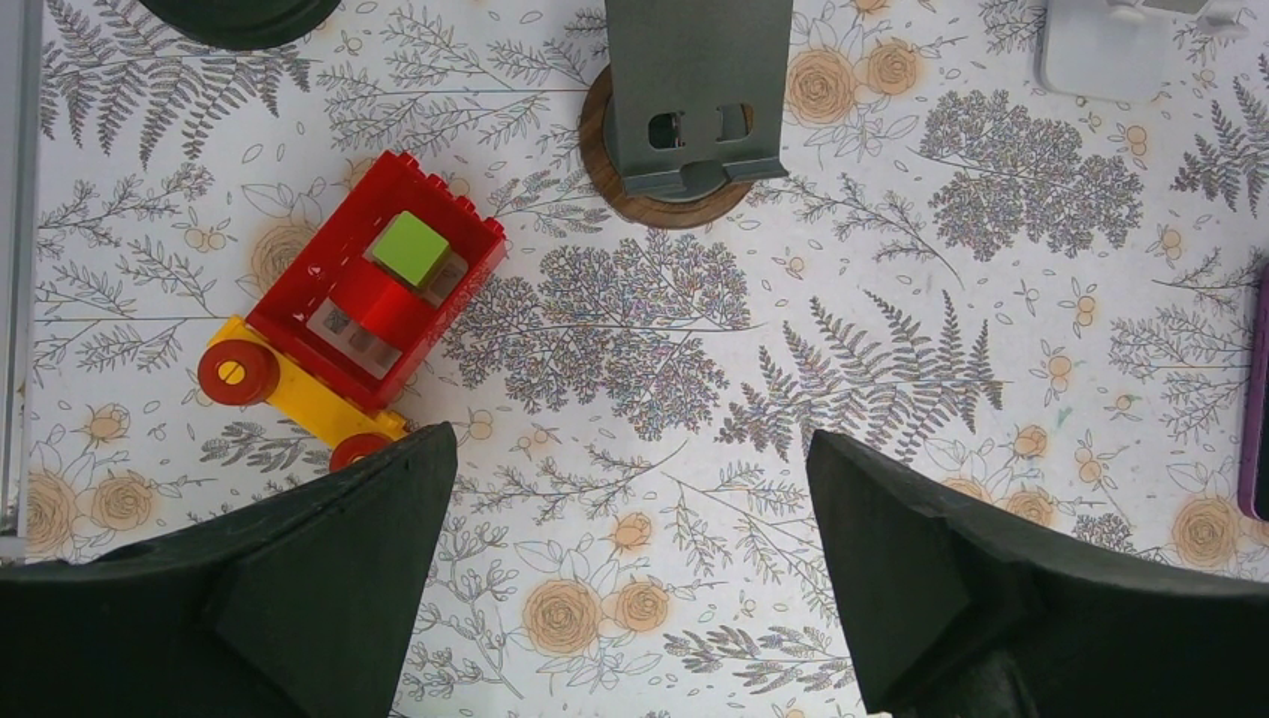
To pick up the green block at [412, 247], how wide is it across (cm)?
about 2.7 cm
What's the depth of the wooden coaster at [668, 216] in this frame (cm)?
about 32.3 cm
